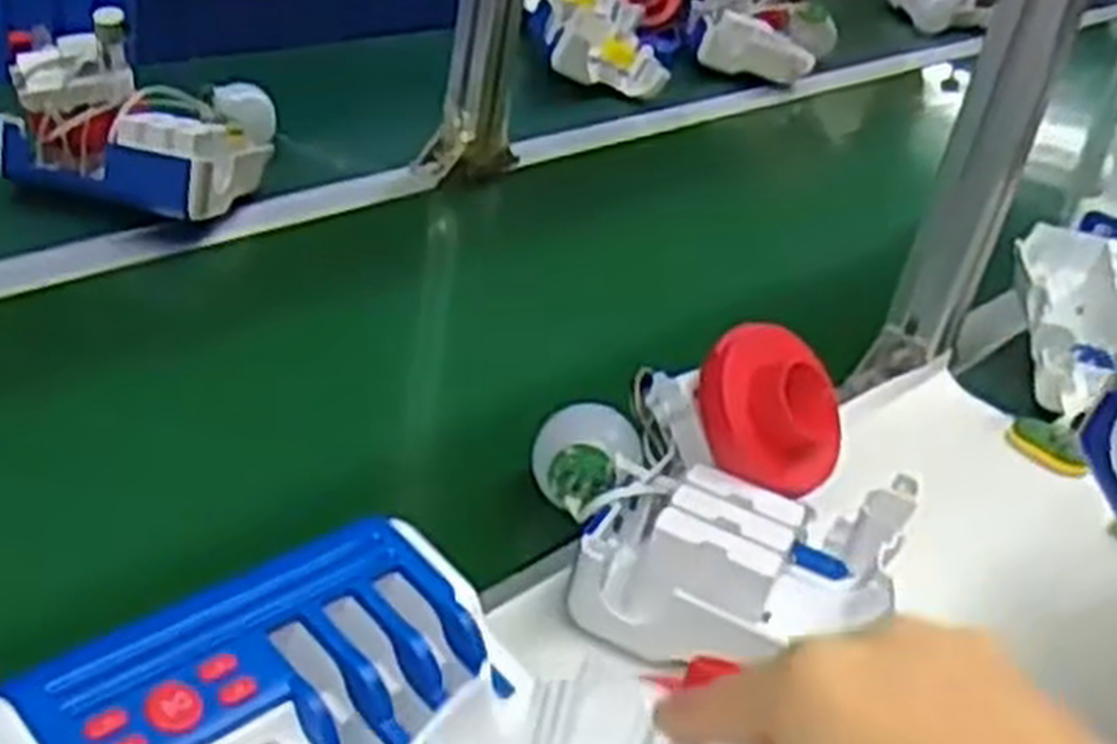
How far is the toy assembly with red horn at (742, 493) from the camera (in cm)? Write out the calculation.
Endpoints: (582, 509), (916, 509)
Real size ≈ 17.0 cm
Size in pixels = 916 - 582 = 334 px
Focal length ≈ 1240 px
Distance = focal length * real size / size in pixels = 1240 * 17.0 / 334 = 63.1 cm
